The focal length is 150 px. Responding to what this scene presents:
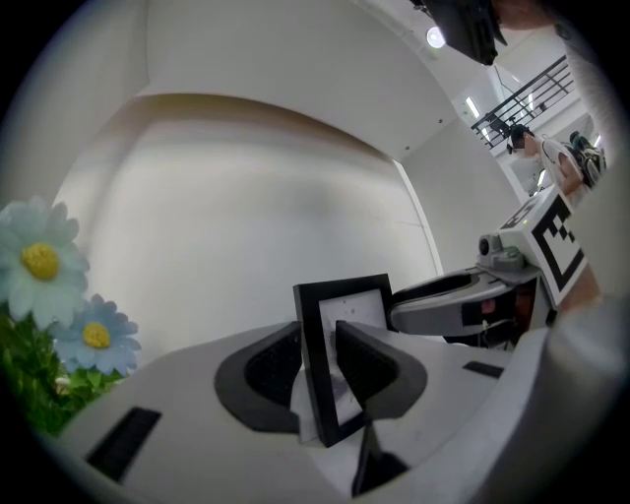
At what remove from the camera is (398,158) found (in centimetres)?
40.5

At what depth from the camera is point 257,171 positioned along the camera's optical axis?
0.716ft

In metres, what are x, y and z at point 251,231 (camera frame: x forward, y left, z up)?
(0.186, 0.087, 0.025)

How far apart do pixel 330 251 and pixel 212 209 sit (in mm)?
179

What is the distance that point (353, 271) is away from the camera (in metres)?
0.231

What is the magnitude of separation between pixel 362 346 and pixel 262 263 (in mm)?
146

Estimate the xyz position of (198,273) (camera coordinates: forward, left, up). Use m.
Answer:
(0.144, 0.137, -0.026)

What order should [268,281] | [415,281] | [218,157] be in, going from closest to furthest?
[268,281] → [218,157] → [415,281]

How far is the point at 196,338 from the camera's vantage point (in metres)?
0.120

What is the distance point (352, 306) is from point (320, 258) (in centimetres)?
9.6

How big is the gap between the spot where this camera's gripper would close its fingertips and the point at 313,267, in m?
0.101

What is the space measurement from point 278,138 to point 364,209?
23.6cm

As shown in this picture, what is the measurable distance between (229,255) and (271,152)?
0.208m

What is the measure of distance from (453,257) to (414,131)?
14.02 inches

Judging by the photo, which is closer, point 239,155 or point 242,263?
point 242,263

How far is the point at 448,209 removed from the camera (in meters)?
0.307

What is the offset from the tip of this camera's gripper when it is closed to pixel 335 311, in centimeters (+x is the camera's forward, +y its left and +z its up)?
(1.3, -0.8, 0.0)

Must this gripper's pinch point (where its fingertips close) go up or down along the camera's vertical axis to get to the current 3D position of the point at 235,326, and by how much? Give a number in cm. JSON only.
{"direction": "down", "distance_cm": 3.1}

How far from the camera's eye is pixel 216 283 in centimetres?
14.9

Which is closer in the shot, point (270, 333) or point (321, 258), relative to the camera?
point (270, 333)

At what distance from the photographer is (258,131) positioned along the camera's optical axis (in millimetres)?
248

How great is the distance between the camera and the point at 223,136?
0.697ft

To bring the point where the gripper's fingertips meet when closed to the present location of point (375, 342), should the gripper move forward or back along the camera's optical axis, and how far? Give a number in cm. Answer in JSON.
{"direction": "back", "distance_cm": 3.7}

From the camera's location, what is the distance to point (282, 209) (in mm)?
215

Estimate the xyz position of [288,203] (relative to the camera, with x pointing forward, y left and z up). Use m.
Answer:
(0.223, 0.044, 0.074)

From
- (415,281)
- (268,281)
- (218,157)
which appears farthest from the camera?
(415,281)
